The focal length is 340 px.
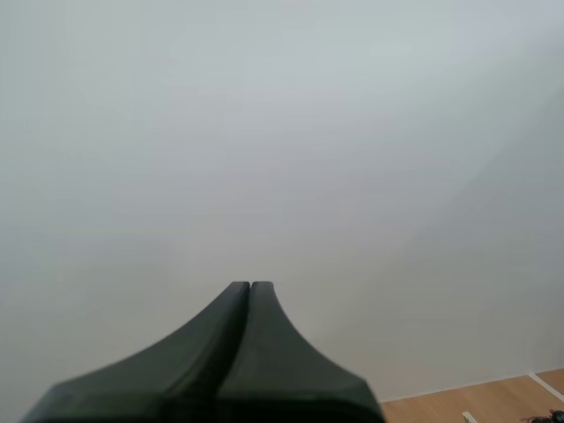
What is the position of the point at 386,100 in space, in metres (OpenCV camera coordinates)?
(0.157, -0.178, 0.548)

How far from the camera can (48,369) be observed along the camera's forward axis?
557mm

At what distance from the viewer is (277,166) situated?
21.38 inches

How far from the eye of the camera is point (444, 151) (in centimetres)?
56.7

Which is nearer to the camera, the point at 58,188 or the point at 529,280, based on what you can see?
the point at 58,188

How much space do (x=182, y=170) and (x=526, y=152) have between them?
0.574 meters

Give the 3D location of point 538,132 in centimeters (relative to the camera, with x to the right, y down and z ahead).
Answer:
(42.7, -13.3, 57.8)

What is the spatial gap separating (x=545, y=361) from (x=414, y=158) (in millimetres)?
466

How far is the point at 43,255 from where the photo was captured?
1.719ft

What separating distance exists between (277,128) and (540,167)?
46.0cm

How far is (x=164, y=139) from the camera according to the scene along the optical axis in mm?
517

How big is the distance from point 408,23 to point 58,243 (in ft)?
2.139

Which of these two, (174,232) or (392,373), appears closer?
(174,232)

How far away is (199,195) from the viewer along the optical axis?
53.8cm

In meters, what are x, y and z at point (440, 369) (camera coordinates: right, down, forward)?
(0.278, 0.291, 0.621)

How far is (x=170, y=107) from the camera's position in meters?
0.513

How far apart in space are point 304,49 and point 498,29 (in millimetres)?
320

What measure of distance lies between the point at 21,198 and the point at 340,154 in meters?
0.489

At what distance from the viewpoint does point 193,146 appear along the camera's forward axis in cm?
52.4

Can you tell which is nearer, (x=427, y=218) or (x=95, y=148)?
(x=95, y=148)

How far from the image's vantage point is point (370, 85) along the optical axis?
21.45 inches
